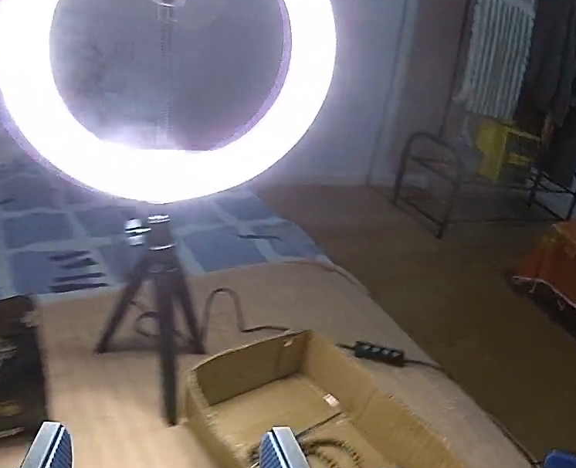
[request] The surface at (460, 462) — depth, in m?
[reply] Approx. 0.389 m.
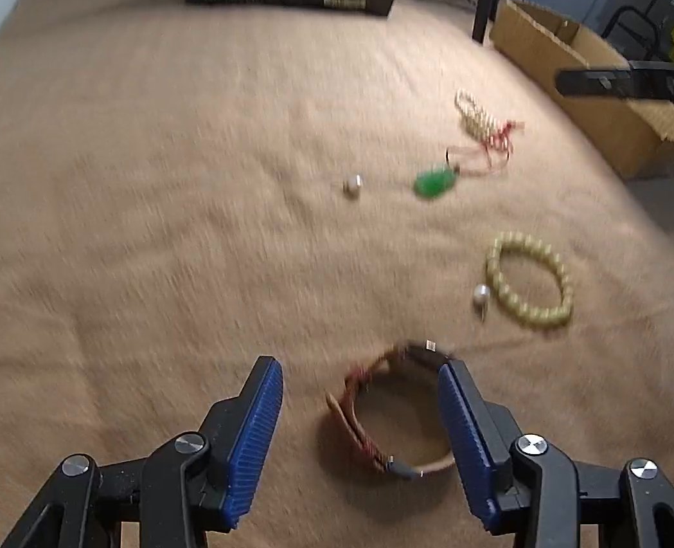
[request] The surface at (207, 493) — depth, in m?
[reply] Approx. 0.069 m.
